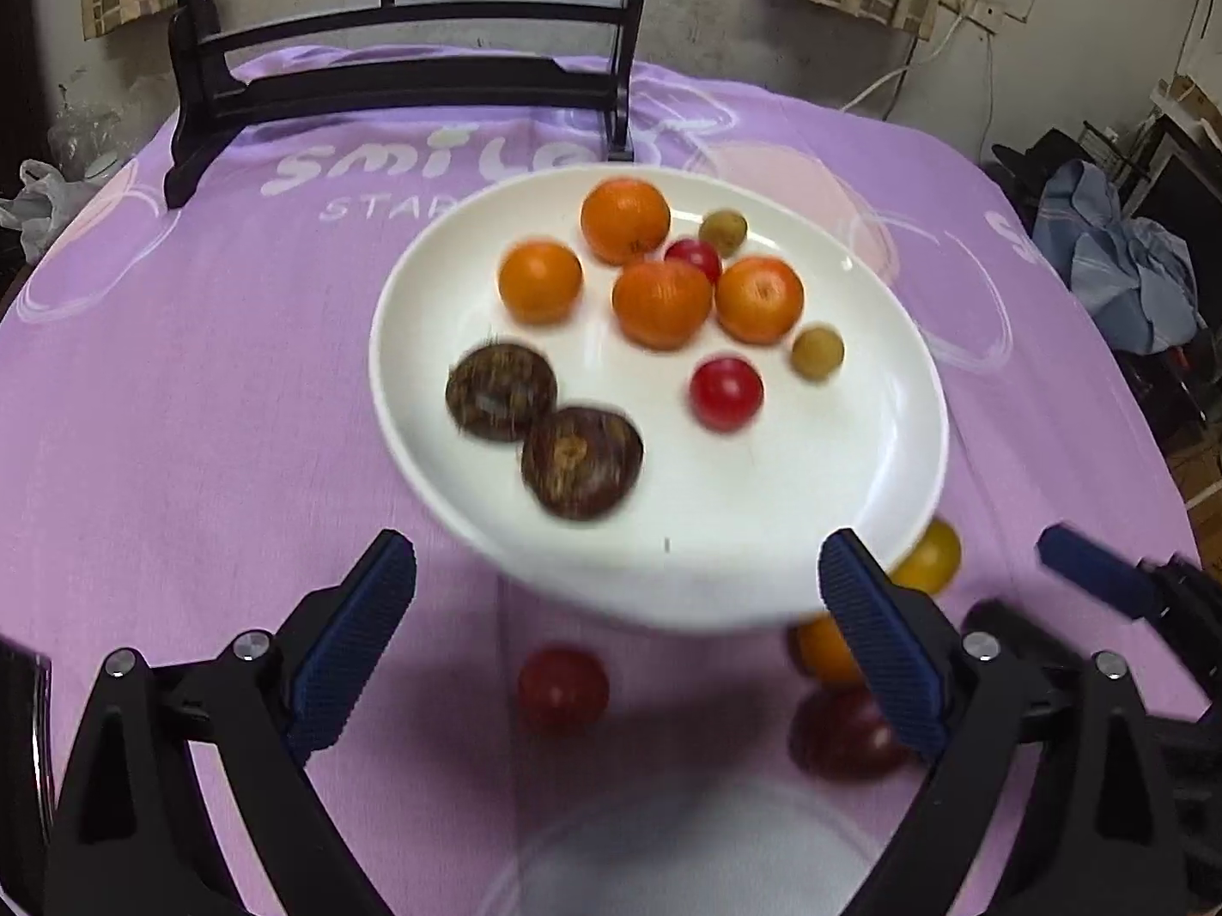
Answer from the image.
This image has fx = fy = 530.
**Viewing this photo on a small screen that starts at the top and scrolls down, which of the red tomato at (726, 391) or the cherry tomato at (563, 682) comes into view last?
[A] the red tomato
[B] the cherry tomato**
[B]

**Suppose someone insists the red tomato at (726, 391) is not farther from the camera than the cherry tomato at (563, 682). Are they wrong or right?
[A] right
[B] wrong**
[B]

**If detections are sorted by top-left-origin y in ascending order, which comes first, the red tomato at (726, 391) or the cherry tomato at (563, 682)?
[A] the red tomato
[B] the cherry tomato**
[A]

